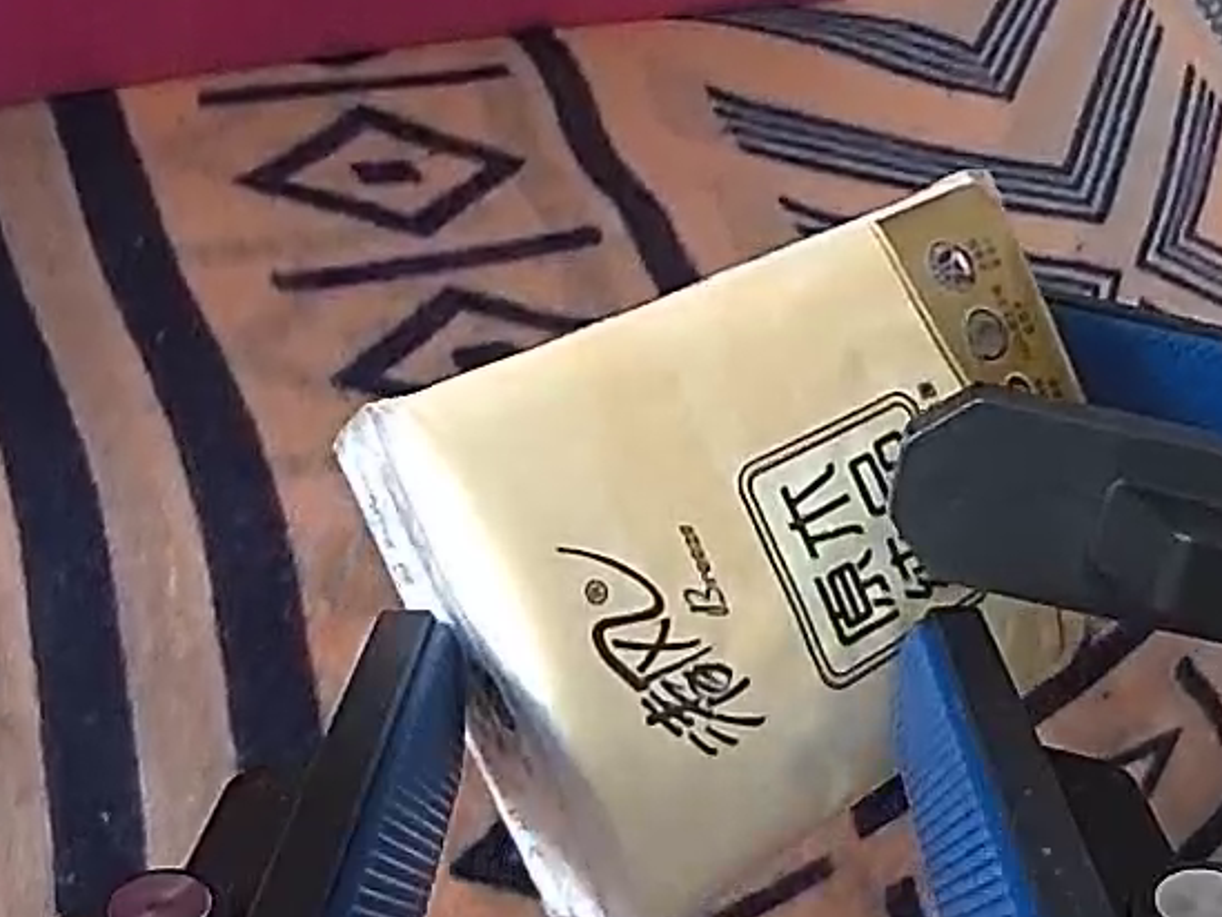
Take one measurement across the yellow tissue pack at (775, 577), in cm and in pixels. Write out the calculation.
True size ≈ 5.1 cm
Endpoints: (657, 301), (867, 792)
Size in the image = √((867 − 657)² + (792 − 301)²) = 534 px
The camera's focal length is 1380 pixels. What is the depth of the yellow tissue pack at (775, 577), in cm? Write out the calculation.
Depth = focal length × true size ÷ size in the image = 1380 × 5.1 ÷ 534 = 13.2 cm
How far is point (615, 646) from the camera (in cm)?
11.5
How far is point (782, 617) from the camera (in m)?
0.12
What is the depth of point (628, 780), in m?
0.11
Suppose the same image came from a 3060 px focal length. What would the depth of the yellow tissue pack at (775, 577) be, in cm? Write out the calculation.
Depth = focal length × true size ÷ size in the image = 3060 × 5.1 ÷ 534 = 29.2 cm
